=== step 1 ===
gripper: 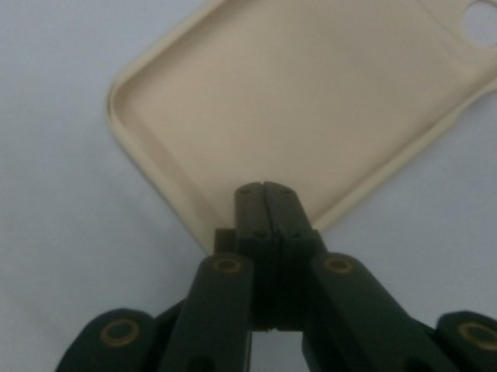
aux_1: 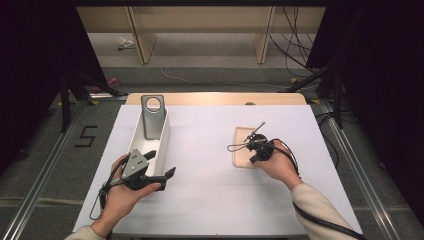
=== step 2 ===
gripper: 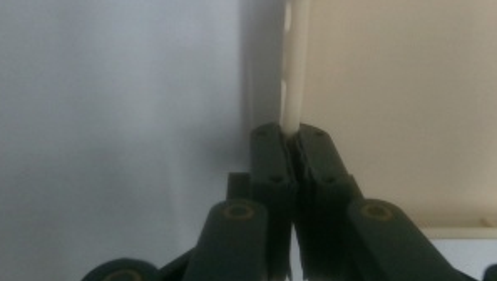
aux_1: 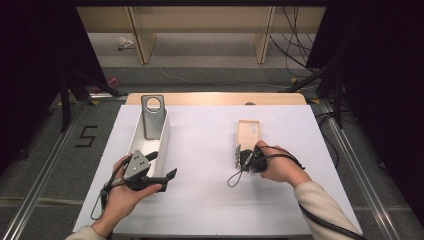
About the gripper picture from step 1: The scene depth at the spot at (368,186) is 0.123 metres.
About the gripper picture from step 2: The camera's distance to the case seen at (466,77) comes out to 0.105 metres.
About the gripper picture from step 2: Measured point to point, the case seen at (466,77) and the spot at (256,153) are 0.068 metres apart.
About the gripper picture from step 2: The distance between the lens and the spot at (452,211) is 0.123 metres.
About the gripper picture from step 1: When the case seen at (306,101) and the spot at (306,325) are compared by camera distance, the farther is the case seen at (306,101).
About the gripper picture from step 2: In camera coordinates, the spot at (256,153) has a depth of 0.087 metres.
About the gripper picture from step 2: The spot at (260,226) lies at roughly 0.064 metres from the camera.
